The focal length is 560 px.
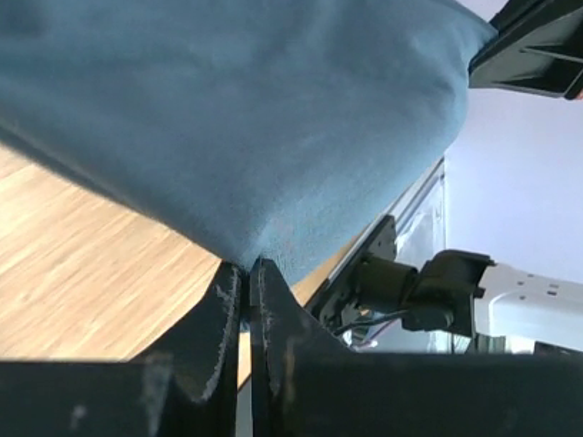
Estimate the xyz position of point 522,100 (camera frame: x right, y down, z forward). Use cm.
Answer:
(31.5, -16.2, 77.4)

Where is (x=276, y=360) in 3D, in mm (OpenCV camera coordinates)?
(-2, 19, 77)

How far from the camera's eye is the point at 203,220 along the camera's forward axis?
0.535ft

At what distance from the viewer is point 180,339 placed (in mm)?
88

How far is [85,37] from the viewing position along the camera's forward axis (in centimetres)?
22.0

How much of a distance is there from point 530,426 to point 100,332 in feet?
1.16

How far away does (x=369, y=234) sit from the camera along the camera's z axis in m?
0.69

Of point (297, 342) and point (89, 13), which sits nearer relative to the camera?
point (297, 342)

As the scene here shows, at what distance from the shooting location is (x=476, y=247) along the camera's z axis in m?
0.95

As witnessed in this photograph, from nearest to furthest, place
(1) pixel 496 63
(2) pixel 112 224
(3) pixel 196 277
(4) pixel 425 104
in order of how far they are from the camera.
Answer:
(4) pixel 425 104 < (1) pixel 496 63 < (2) pixel 112 224 < (3) pixel 196 277

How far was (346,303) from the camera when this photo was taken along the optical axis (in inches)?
25.41

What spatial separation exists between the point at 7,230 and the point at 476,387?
29.7 cm

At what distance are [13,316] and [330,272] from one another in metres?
0.39

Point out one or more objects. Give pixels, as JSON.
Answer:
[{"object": "slate blue-grey t-shirt", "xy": [176, 62]}]

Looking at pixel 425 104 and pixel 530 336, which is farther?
pixel 530 336

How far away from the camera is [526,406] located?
3.4 cm

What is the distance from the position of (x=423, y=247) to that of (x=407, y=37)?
64.3cm

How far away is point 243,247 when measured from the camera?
155mm
